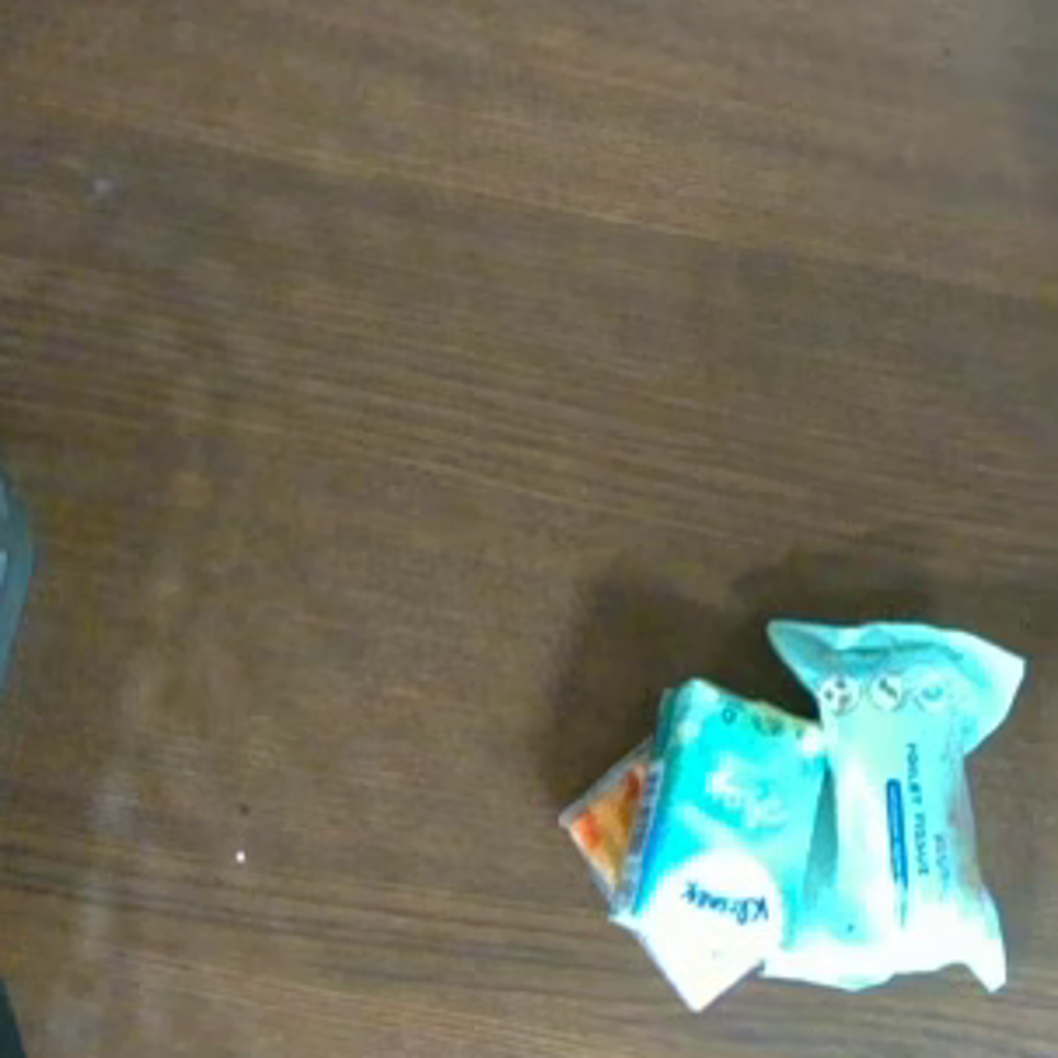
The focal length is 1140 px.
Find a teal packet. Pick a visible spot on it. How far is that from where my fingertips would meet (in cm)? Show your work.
Where the fingertips would meet: at (576, 1021), depth: about 9.5 cm
Teal packet: at (909, 682), depth: about 35.3 cm
Forward = object depth - fingertip depth = 35.3 - 9.5 = 25.8 cm
Right of the fingertips: about 10.1 cm
Down from the fingertips: about -1.4 cm
Distance = sqrt(forward^2 + right^2 + down^2) = sqrt(25.8^2 + 10.1^2 + (-1.4)^2) = 27.7 cm
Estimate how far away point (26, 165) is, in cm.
40.0
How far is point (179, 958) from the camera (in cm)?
38.0
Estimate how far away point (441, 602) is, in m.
0.392
